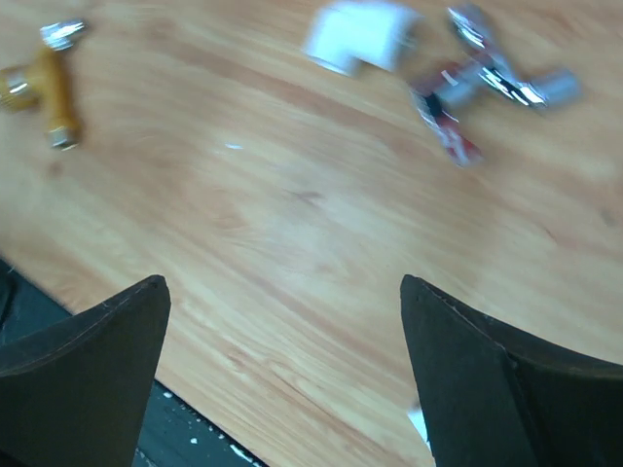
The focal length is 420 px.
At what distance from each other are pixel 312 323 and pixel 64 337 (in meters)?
0.235

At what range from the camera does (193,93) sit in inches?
13.16

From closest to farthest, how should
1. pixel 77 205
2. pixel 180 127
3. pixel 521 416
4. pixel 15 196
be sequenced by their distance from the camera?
pixel 521 416 → pixel 180 127 → pixel 77 205 → pixel 15 196

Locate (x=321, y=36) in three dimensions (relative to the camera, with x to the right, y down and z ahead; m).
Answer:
(0.006, -0.127, 0.268)

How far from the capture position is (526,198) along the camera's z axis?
0.857 ft

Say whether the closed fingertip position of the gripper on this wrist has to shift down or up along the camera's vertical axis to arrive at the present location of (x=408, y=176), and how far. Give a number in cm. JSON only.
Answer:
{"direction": "up", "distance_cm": 5.5}

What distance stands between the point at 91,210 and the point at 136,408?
1.025 ft

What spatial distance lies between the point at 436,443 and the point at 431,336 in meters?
0.029

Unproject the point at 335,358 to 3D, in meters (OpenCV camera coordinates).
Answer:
(0.017, 0.090, 0.304)

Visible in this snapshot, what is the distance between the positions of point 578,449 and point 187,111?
1.096 feet

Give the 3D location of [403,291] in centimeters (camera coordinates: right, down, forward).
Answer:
(3.1, 2.0, 14.4)

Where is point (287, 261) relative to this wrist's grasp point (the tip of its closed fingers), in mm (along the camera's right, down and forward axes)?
(-3, 4, 165)

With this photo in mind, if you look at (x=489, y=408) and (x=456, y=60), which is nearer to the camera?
(x=489, y=408)

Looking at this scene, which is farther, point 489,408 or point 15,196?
point 15,196

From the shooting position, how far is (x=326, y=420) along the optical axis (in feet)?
1.013

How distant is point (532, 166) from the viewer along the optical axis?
25.9cm

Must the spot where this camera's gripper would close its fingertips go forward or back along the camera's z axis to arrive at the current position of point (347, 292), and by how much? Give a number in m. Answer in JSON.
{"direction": "forward", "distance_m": 0.151}

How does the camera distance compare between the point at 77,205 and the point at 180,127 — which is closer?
the point at 180,127

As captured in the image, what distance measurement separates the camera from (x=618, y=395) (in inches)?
2.08

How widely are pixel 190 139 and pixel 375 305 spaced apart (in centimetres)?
19.6

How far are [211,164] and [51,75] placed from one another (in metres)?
0.181

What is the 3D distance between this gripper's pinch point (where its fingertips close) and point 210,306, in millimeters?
204

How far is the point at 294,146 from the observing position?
0.308 meters

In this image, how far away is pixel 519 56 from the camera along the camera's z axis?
25.9 centimetres

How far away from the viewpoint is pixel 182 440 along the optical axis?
348 mm

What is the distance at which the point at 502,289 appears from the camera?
0.878 ft

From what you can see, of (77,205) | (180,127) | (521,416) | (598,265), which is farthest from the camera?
(77,205)
